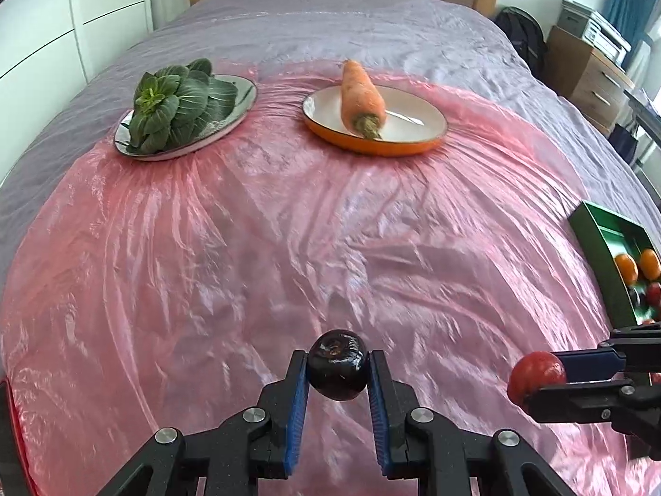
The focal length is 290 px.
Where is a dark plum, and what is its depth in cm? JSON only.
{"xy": [337, 365], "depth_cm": 10.5}
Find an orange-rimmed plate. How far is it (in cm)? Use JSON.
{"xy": [409, 120], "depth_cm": 31.2}
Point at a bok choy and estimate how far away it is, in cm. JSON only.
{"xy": [176, 103], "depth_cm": 21.5}
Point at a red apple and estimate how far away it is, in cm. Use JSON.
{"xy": [535, 373], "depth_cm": 11.1}
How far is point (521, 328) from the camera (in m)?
0.179
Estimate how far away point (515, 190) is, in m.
0.259
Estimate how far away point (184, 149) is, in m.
0.246
